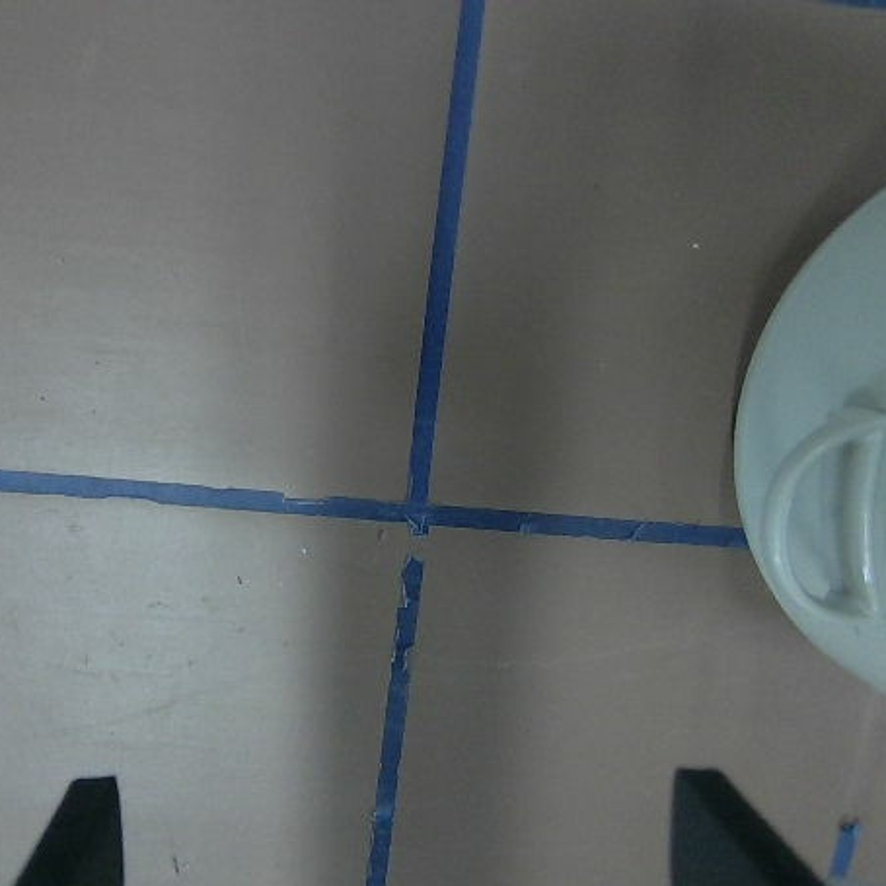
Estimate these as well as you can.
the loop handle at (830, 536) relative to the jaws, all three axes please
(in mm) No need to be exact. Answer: That's 162 mm to the right, 18 mm up and 154 mm forward.
